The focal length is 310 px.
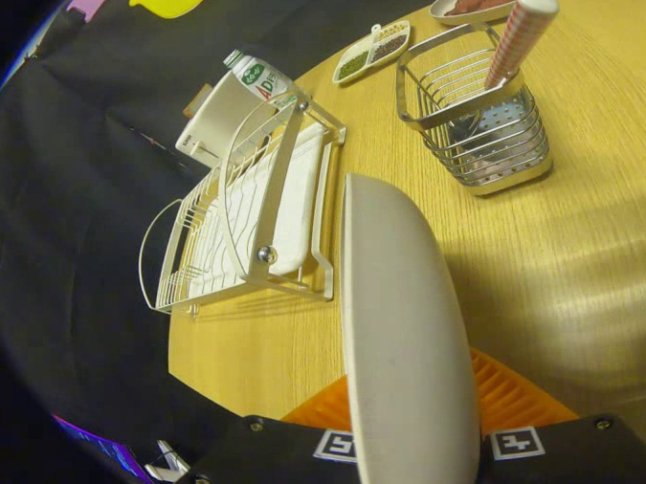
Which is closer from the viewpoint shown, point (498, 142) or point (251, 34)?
point (498, 142)

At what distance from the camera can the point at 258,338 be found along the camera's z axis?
0.36m

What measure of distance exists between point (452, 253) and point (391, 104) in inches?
10.15

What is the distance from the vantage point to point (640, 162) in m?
0.12

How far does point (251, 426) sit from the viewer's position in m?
0.08

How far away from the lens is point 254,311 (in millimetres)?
392

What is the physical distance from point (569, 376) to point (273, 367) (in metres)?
0.28

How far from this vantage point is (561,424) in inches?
2.07

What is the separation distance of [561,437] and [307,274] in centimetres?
28.3

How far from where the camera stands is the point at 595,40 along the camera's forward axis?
166mm

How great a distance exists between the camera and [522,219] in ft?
0.58

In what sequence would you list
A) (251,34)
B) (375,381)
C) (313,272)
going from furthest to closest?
(251,34), (313,272), (375,381)

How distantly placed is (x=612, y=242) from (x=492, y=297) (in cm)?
8.8

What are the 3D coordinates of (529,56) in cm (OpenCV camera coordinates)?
(20.2, -23.7, 22.8)

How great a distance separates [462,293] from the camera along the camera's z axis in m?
0.19

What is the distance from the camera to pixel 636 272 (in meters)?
0.11

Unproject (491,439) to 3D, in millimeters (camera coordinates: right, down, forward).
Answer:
(37, 61, 58)

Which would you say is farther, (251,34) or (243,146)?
(251,34)

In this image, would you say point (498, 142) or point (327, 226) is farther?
point (327, 226)

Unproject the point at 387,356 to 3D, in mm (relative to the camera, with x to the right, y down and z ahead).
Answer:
(13, 31, 70)

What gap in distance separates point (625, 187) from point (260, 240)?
0.884 feet

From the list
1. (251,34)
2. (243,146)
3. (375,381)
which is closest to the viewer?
(375,381)

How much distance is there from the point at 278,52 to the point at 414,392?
930mm
